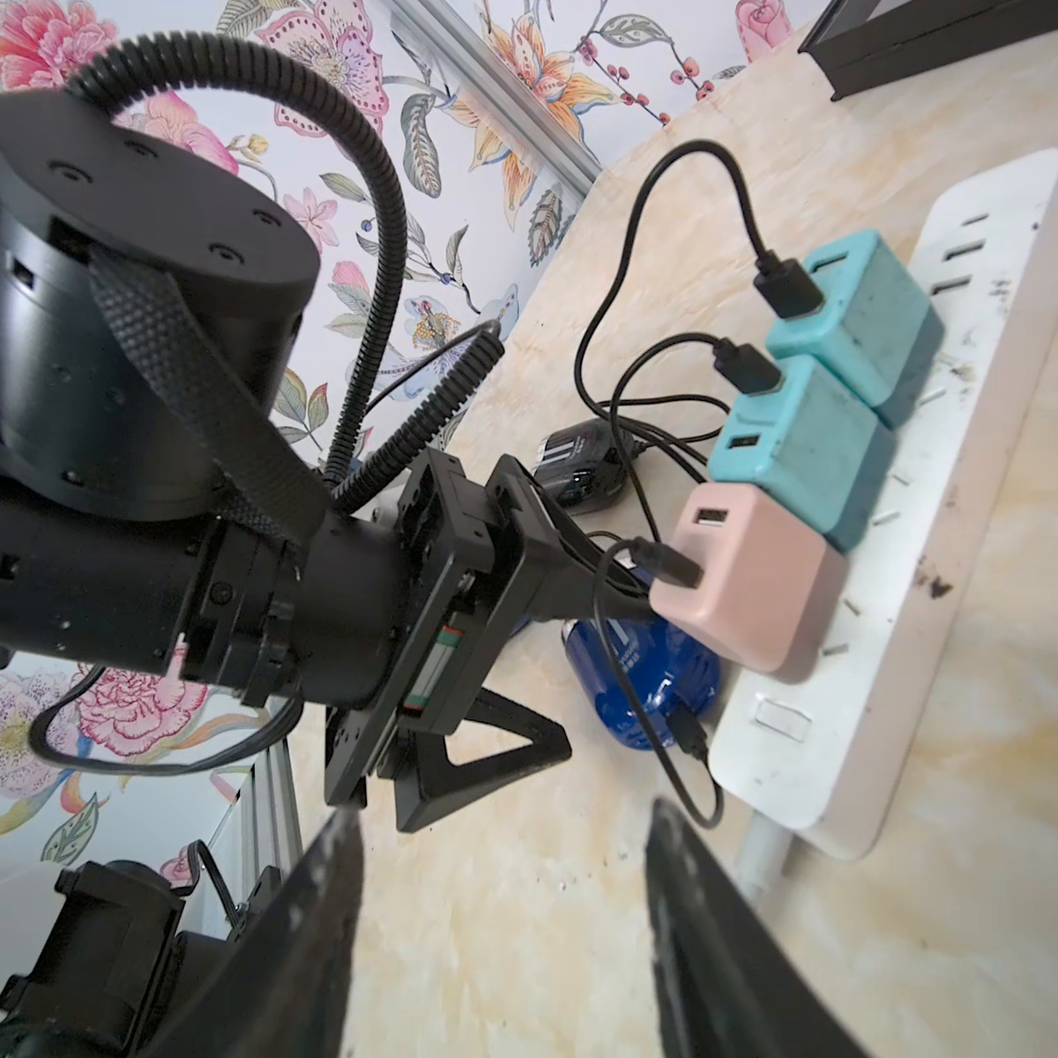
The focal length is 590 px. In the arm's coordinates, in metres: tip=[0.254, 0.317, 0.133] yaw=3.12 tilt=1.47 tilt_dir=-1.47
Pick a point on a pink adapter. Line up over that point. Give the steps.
Pink adapter: at (748, 587)
Going straight down, the gripper lands at: (901, 1026)
Gap right in the picture: about 0.030 m, after correcting for the viewing angle (in raw pixels, the point is left of the landing spot)
Gap up in the picture: about 0.073 m
Picture right, in the arm's axes = (cos(yaw), sin(yaw)) = (cos(3.12), sin(3.12)) = (-1.000, 0.022)
Picture up, in the arm's axes = (-sin(yaw), cos(yaw)) = (-0.022, -1.000)
Move = gap right * picture right + gap up * picture up = 0.030 * (-1.000, 0.022) + 0.073 * (-0.022, -1.000) = (-0.032, -0.072) m
Goal = tip + move = (0.254, 0.317) + (-0.032, -0.072) = (0.222, 0.245) m
Length of the move = sqrt((-0.032)^2 + (-0.072)^2) = 0.079 m
Lined up to begin with (within 0.02 m)? 0.079 >= 0.02, so no
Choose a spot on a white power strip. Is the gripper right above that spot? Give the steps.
White power strip: at (959, 514)
Going straight down, the gripper lands at: (901, 1026)
Gap right in the picture: about 0.080 m
Gap up in the picture: about 0.095 m
Picture right, in the arm's axes = (cos(yaw), sin(yaw)) = (cos(3.12), sin(3.12)) = (-1.000, 0.022)
Picture up, in the arm's axes = (-sin(yaw), cos(yaw)) = (-0.022, -1.000)
Move = gap right * picture right + gap up * picture up = 0.080 * (-1.000, 0.022) + 0.095 * (-0.022, -1.000) = (-0.082, -0.093) m
Goal = tip + move = (0.254, 0.317) + (-0.082, -0.093) = (0.172, 0.224) m
Length of the move = sqrt((-0.082)^2 + (-0.093)^2) = 0.124 m
Lined up (within 0.02 m)? 0.124 >= 0.02, so no
